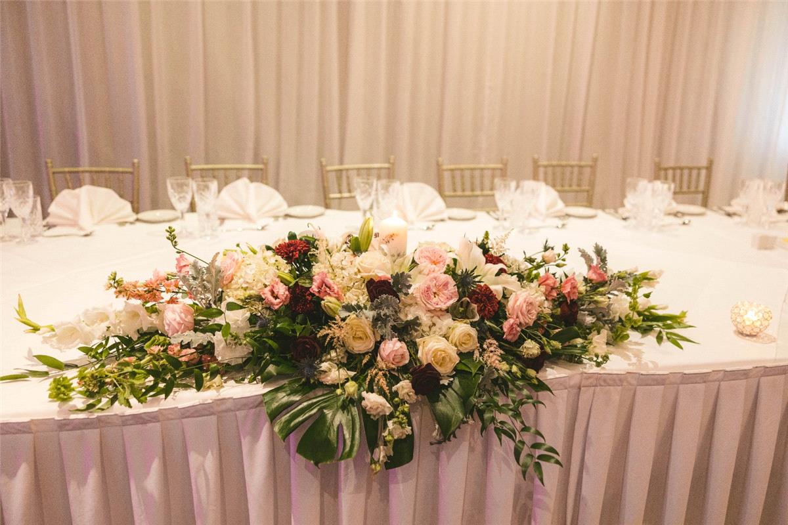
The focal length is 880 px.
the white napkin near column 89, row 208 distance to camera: 2905 mm
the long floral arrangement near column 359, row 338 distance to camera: 1833 mm
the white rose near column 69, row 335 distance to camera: 1892 mm
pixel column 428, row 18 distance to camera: 4642 mm
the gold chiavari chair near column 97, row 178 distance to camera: 3699 mm
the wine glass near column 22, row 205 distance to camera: 2636 mm
